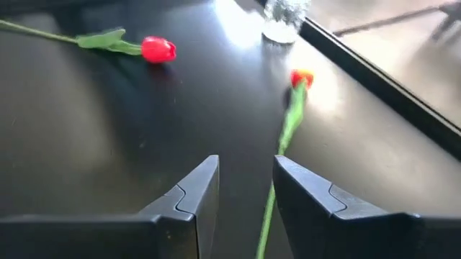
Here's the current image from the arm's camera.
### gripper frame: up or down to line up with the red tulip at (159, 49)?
Up.

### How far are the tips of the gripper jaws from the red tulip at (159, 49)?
261 millimeters.

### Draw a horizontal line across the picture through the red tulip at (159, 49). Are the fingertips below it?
Yes.

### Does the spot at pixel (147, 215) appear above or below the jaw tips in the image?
Below.

